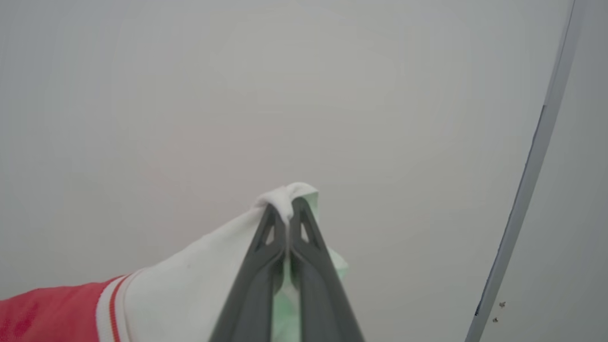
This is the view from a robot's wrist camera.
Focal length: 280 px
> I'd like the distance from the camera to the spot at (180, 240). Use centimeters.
around 49.5 centimetres
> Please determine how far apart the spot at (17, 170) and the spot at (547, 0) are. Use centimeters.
around 86.7 centimetres
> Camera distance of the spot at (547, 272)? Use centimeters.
around 50.1 centimetres
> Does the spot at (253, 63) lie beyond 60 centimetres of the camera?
no
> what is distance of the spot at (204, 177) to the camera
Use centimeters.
around 45.8 centimetres
